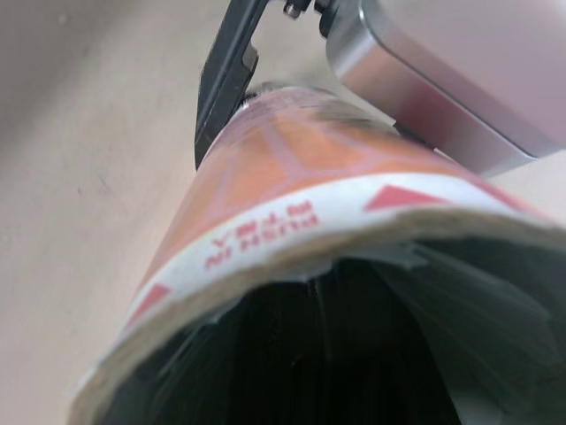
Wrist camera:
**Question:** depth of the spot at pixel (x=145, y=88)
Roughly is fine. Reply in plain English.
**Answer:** The camera is 16 cm from the spot at pixel (x=145, y=88).

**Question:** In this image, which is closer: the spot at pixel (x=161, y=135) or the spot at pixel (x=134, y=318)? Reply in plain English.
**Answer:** It looks like the spot at pixel (x=134, y=318) is nearer.

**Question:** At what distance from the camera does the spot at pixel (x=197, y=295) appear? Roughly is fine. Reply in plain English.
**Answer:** Depth: 5 cm.

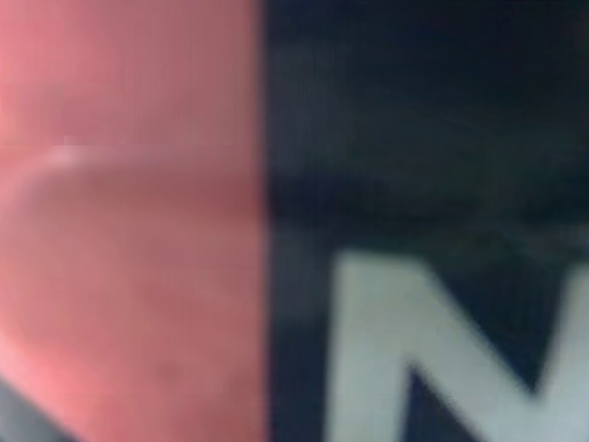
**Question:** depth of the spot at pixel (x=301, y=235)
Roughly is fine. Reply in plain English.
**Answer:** The camera is 5 cm from the spot at pixel (x=301, y=235).

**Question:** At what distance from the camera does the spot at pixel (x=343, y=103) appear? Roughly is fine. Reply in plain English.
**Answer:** Depth: 4 cm.

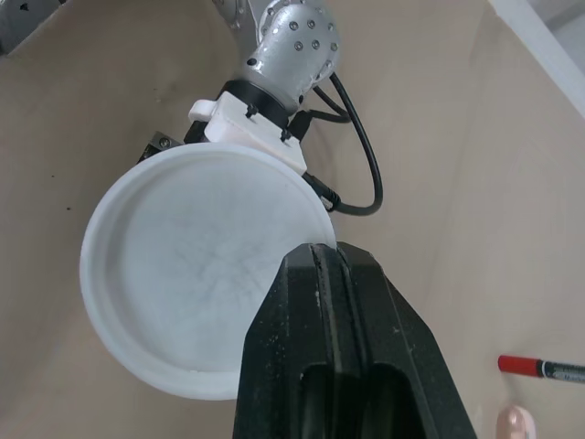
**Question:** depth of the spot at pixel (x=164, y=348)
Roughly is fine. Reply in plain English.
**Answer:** The camera is 9 cm from the spot at pixel (x=164, y=348).

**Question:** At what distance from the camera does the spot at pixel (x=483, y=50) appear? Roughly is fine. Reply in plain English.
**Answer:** Depth: 51 cm.

